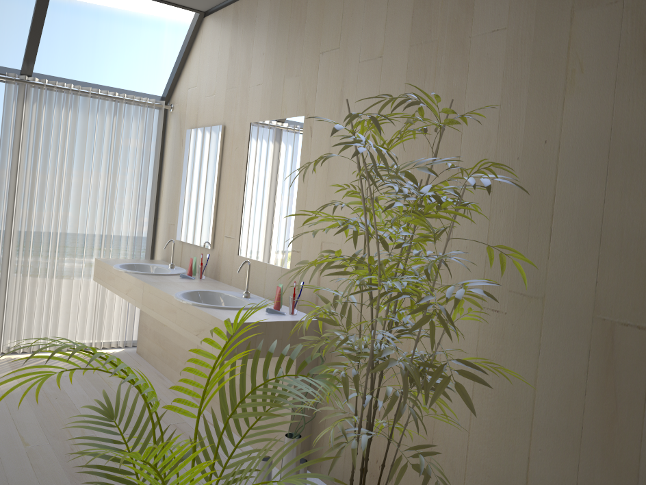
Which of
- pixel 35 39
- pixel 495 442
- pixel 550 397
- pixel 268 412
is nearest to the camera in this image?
pixel 268 412

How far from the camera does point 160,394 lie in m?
4.12

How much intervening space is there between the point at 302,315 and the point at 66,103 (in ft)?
9.13

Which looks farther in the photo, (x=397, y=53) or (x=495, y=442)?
(x=397, y=53)

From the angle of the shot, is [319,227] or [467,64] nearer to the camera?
[467,64]

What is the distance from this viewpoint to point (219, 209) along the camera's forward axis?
4214 mm

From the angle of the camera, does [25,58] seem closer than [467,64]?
No

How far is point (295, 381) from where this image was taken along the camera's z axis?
1789 millimetres

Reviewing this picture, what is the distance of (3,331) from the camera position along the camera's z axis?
15.1 feet

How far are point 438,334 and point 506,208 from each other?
59cm

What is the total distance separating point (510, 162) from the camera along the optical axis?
86.2 inches

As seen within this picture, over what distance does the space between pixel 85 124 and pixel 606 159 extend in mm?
4001

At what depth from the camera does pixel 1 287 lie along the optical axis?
4547 millimetres

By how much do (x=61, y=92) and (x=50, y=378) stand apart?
2.11m

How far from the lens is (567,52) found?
2.01m

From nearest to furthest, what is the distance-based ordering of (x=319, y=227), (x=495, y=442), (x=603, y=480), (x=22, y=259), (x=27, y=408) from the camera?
(x=603, y=480), (x=495, y=442), (x=319, y=227), (x=27, y=408), (x=22, y=259)

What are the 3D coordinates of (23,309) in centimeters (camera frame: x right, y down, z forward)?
(-225, 50, 460)

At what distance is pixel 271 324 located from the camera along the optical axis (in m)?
2.96

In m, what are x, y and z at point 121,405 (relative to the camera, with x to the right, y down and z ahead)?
(-1.25, 1.01, 3.85)

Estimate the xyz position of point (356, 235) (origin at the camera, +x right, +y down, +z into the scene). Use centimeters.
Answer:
(10, -2, 190)

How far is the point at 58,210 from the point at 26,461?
86.9 inches

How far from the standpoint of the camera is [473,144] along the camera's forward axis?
2334 millimetres

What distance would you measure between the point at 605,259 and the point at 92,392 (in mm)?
3329
